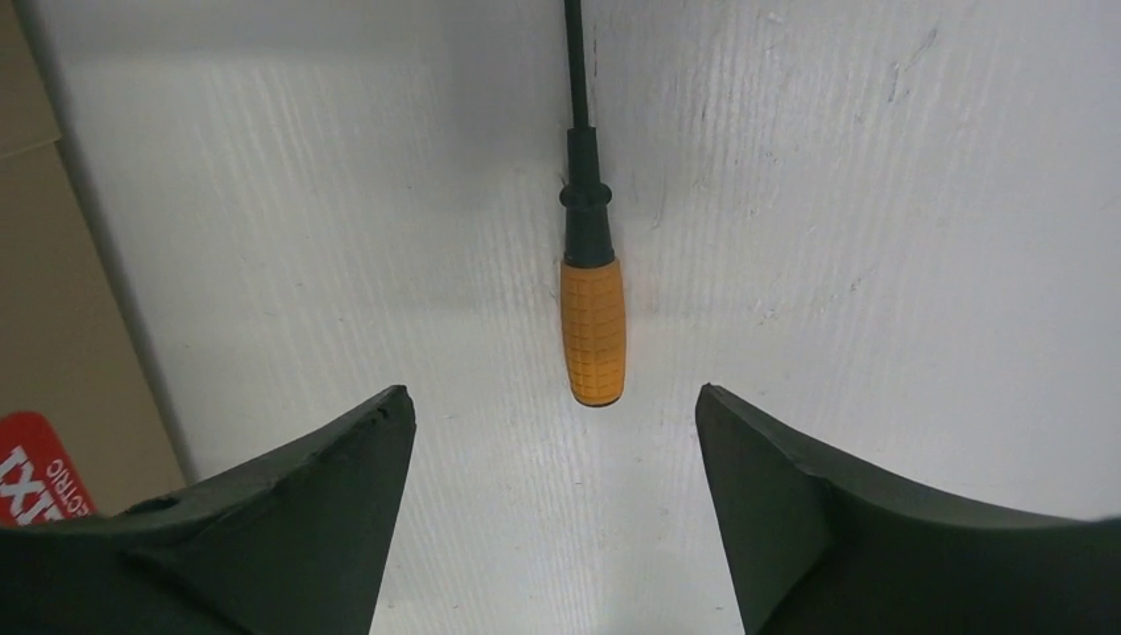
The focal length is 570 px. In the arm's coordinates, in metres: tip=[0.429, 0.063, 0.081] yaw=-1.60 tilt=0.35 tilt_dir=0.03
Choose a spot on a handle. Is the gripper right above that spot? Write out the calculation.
Handle: at (592, 332)
Going straight down, the gripper lands at: (561, 305)
Error right in the image ≈ 0.010 m
Error up in the image ≈ -0.007 m
Image right, in the arm's axes = (cos(yaw), sin(yaw)) = (cos(-1.60), sin(-1.60)) = (-0.029, -1.000)
Image up, in the arm's axes = (-sin(yaw), cos(yaw)) = (1.000, -0.029)
Move = error right × image right + error up × image up = 0.010 × (-0.029, -1.000) + (-0.007) × (1.000, -0.029) = (-0.007, -0.010) m
Target = tip + move = (0.429, 0.063) + (-0.007, -0.010) = (0.422, 0.053) m
Distance to move = √((-0.007)² + (-0.010)²) = 0.012 m
Lined up (within 0.02 m)? 0.012 < 0.02, so yes
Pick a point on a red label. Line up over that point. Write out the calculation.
Red label: at (32, 463)
Going straight down, the gripper lands at: (561, 305)
Error right in the image ≈ -0.154 m
Error up in the image ≈ -0.029 m
Image right, in the arm's axes = (cos(yaw), sin(yaw)) = (cos(-1.60), sin(-1.60)) = (-0.029, -1.000)
Image up, in the arm's axes = (-sin(yaw), cos(yaw)) = (1.000, -0.029)
Move = error right × image right + error up × image up = -0.154 × (-0.029, -1.000) + (-0.029) × (1.000, -0.029) = (-0.025, 0.155) m
Target = tip + move = (0.429, 0.063) + (-0.025, 0.155) = (0.404, 0.218) m
Distance to move = √((-0.025)² + 0.155²) = 0.157 m
Lined up already (within 0.02 m)? 0.157 ≥ 0.02, so no
